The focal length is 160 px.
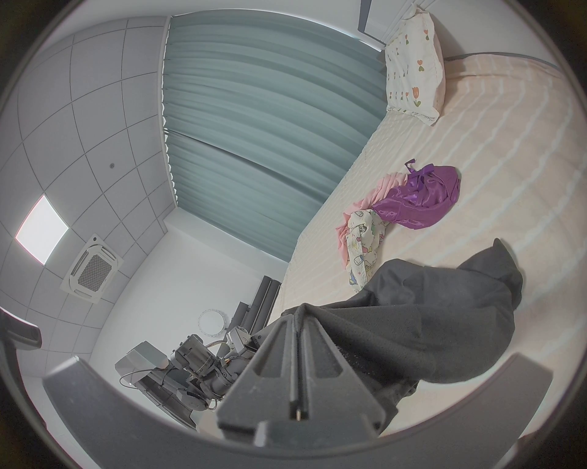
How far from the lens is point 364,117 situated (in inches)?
45.24

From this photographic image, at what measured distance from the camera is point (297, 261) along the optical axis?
1499mm

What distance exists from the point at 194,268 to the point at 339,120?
131.10 inches

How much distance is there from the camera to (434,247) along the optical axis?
0.271 metres

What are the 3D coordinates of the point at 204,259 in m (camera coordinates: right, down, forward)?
(-1.796, 0.509, 2.944)

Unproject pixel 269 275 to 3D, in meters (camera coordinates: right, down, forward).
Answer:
(-0.467, 0.796, 3.010)

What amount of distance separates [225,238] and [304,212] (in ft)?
5.857

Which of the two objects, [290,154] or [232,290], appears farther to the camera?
[232,290]

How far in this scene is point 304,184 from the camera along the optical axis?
6.112 feet

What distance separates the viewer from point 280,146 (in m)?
1.584

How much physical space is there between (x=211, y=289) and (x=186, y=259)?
81.0 cm

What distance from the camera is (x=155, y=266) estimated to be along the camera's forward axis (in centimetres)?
251.7

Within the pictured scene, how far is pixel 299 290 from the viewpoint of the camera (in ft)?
3.315

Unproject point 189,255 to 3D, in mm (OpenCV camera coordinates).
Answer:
(-2125, 425, 2869)

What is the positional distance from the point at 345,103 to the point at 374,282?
1500 millimetres

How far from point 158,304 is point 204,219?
74.73 inches

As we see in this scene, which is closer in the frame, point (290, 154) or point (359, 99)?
point (359, 99)

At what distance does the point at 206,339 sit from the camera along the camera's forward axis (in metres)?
2.228

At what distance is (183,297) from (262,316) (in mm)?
1527

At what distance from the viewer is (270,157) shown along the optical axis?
171.4 cm

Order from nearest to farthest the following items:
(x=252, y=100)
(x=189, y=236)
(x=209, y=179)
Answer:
(x=252, y=100)
(x=209, y=179)
(x=189, y=236)

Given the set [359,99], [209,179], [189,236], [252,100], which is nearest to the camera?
[359,99]

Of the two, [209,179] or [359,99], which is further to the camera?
[209,179]
